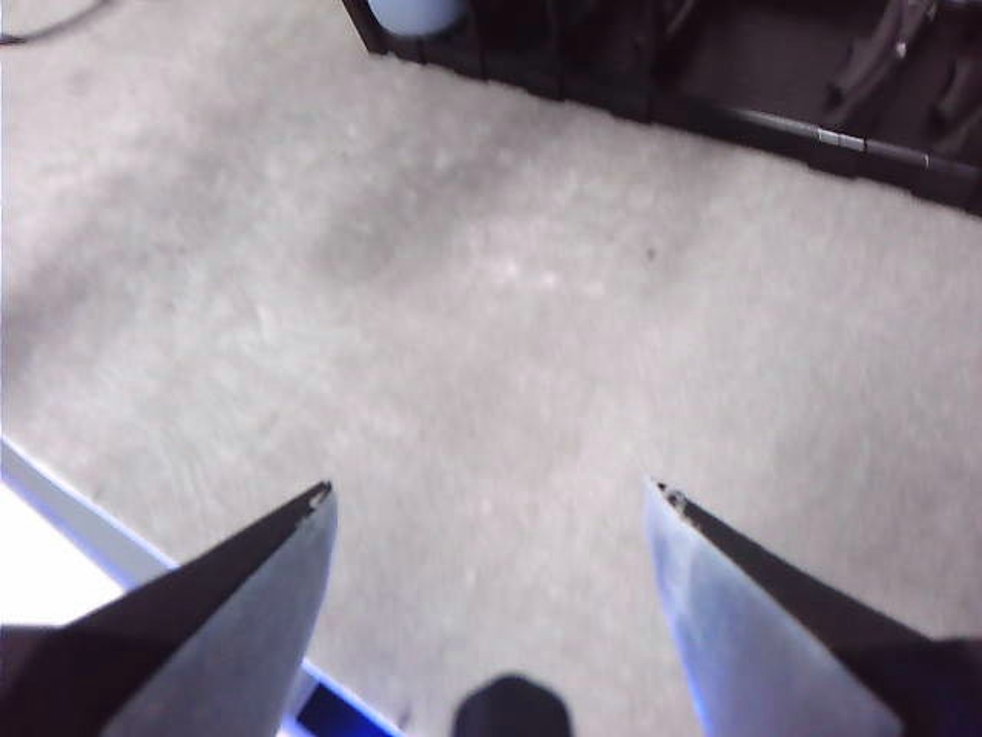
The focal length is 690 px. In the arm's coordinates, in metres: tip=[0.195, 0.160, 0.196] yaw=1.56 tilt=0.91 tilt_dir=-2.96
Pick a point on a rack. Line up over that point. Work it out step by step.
Rack: at (797, 76)
Where the gripper would land: (604, 642)
Offset right in the picture ≈ 0.126 m
Offset up in the picture ≈ 0.286 m
Picture right, in the arm's axes = (cos(yaw), sin(yaw)) = (cos(1.56), sin(1.56)) = (0.011, 1.000)
Picture up, in the arm's axes = (-sin(yaw), cos(yaw)) = (-1.000, 0.011)
Move = offset right × picture right + offset up × picture up = 0.126 × (0.011, 1.000) + 0.286 × (-1.000, 0.011) = (-0.285, 0.129) m
New position = tip + move = (0.195, 0.160) + (-0.285, 0.129) = (-0.090, 0.289) m
Length of the move = √((-0.285)² + 0.129²) = 0.313 m
Lined up before the move (within 0.02 m)? 0.313 ≥ 0.02, so no
